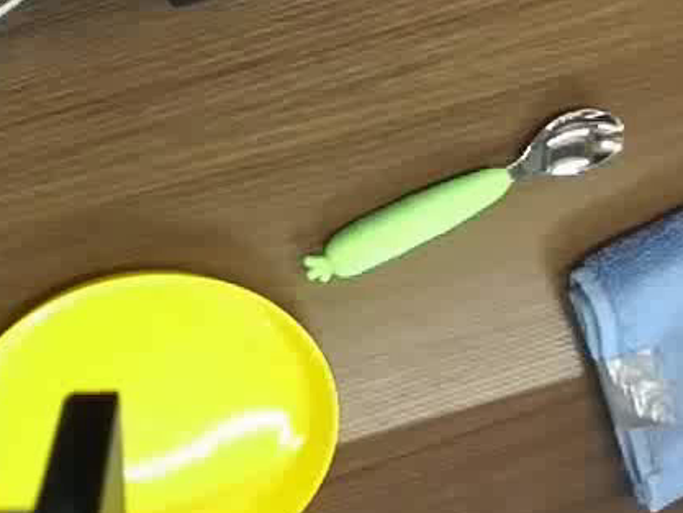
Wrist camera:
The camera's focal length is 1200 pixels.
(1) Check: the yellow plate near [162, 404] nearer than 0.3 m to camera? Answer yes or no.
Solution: no
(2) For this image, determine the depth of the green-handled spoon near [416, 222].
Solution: 54.0 cm
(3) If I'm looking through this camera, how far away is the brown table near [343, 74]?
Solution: 51.3 cm
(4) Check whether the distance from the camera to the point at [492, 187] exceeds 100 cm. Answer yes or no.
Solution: no
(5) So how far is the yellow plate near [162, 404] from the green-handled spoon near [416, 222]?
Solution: 14.9 cm
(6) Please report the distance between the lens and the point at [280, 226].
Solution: 54.1 cm
